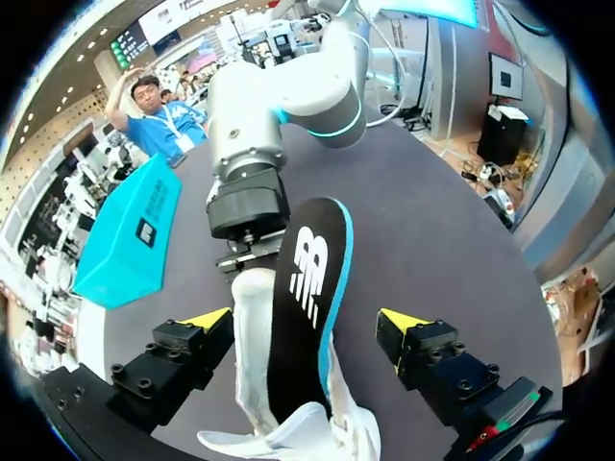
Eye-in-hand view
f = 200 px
> From where the camera sits, does the point at (179, 264) lie nearer than the point at (451, 197)?
nope
> Give me the depth of the point at (204, 282). Round it.
0.32 m
> is the point at (272, 133) nearer to camera compared to the point at (210, 333)
nope
> Distance from the point at (210, 333) to the point at (179, 264)? Round it.
0.36 m
> Looking at this photo, what's the depth of the point at (411, 376)? Round it.
0.06 m
> Could you estimate how far the point at (179, 304) is from the camera? Round it.
0.30 m
> Checking: how far is the point at (411, 376) from the point at (204, 282)? Round it.
0.34 m
